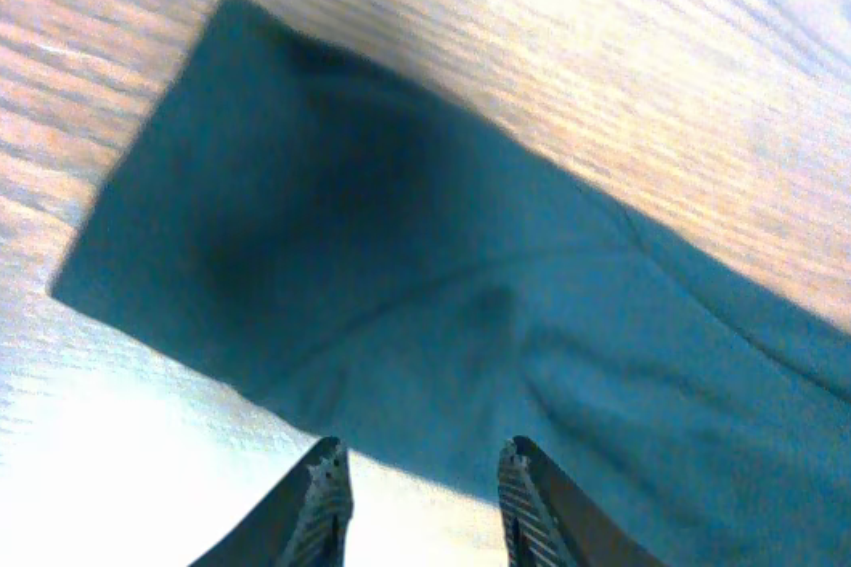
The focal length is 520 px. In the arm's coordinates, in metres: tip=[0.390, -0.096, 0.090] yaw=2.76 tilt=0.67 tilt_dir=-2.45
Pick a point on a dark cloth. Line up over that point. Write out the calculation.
Dark cloth: pixel (334, 244)
Spot straight below the gripper: (324, 401)
Gap right in the picture ≈ 0.002 m
Gap up in the picture ≈ 0.057 m
Picture right, in the arm's axes = (cos(yaw), sin(yaw)) = (cos(2.76), sin(2.76)) = (-0.928, 0.372)
Picture up, in the arm's axes = (-sin(yaw), cos(yaw)) = (-0.372, -0.928)
Move = gap right · picture right + gap up · picture up = 0.002 · (-0.928, 0.372) + 0.057 · (-0.372, -0.928) = (-0.023, -0.052) m
Goal = tip + move = (0.390, -0.096) + (-0.023, -0.052) = (0.367, -0.148) m
Distance to move = √((-0.023)² + (-0.052)²) = 0.057 m
Lined up before the move (within 0.02 m)? 0.057 ≥ 0.02, so no
